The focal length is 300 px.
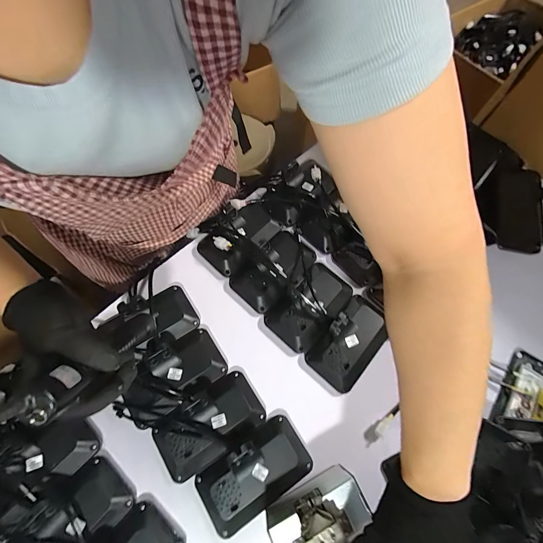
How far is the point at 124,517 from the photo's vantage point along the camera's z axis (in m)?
0.41

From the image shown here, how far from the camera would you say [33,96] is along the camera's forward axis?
0.621 feet

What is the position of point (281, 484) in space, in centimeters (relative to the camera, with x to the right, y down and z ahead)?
(1.4, 30.5, 42.8)

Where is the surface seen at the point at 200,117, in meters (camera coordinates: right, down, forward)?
(-0.055, -0.120, 0.233)

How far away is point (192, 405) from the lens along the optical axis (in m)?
0.43

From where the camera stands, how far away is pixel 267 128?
1094 millimetres

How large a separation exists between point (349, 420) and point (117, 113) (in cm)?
50.4

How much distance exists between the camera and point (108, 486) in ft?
1.40

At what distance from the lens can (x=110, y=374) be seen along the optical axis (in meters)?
0.30

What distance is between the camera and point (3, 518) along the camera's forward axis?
0.40m

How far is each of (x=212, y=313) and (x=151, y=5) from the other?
0.45m

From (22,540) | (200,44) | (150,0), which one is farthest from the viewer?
(22,540)

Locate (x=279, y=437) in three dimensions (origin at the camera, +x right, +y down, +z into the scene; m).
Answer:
(0.012, 0.250, 0.451)

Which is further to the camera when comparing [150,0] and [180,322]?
[180,322]

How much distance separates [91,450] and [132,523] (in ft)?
0.37

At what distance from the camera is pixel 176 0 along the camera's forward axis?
0.15m

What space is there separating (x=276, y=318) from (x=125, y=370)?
26.8 cm

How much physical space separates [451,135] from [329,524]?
420 millimetres

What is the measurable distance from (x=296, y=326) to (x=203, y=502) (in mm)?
287

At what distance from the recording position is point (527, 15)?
5.613ft

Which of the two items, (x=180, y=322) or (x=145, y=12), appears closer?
(x=145, y=12)

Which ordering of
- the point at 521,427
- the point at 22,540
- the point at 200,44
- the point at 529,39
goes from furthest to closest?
the point at 529,39 → the point at 521,427 → the point at 22,540 → the point at 200,44
